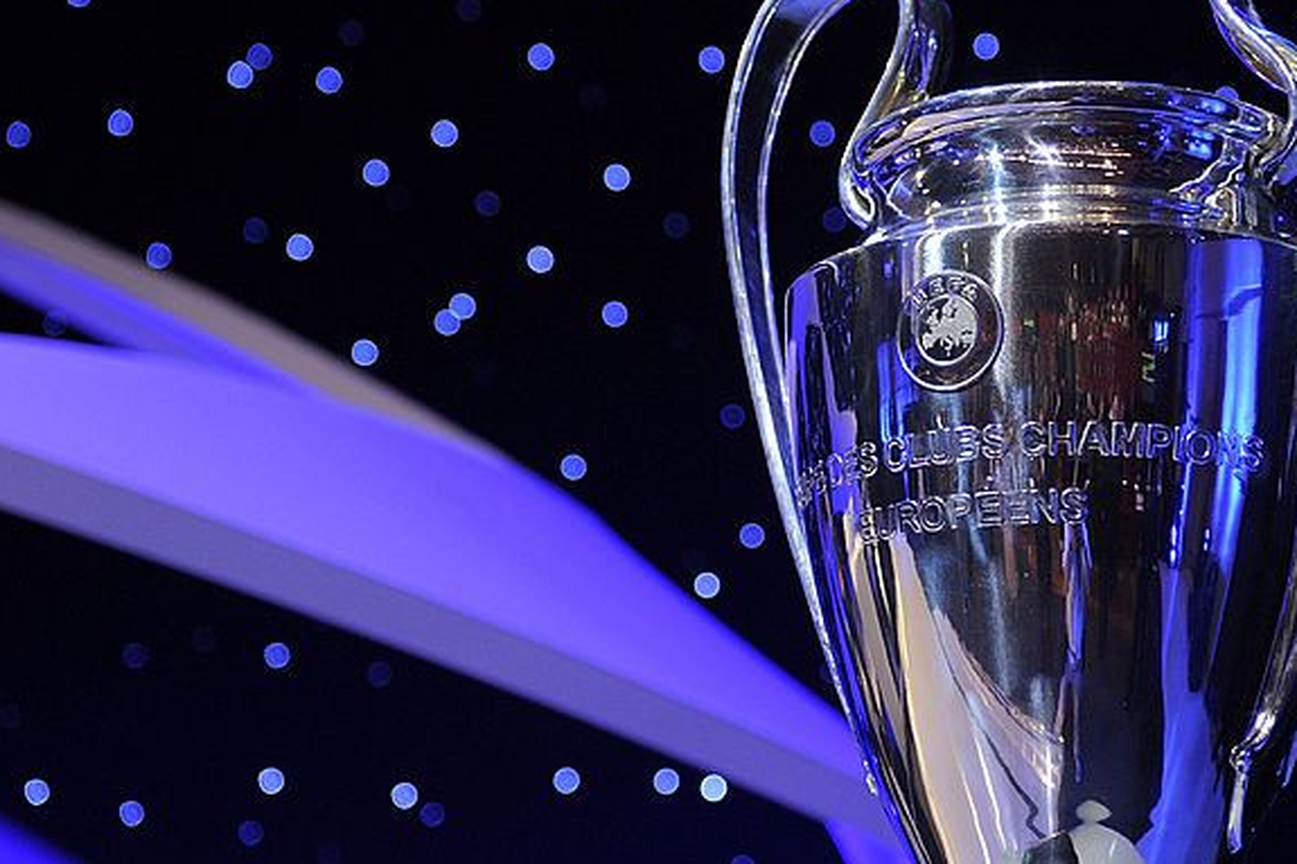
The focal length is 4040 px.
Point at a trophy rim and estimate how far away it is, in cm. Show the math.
Location: (1068, 102)
Opposite edges: (853, 140), (1280, 118)
Size in the image = sqrt((1280 - 853)^2 + (140 - 118)^2) = 428 px
Physical size: about 24.2 cm
Depth = focal length * physical size / size in the image = 4040 * 24.2 / 428 = 228.4 cm
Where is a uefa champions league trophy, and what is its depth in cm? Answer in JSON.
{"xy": [1086, 513], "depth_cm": 220.8}
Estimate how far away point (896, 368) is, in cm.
224.7
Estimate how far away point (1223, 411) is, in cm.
222.0
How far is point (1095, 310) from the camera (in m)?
2.202
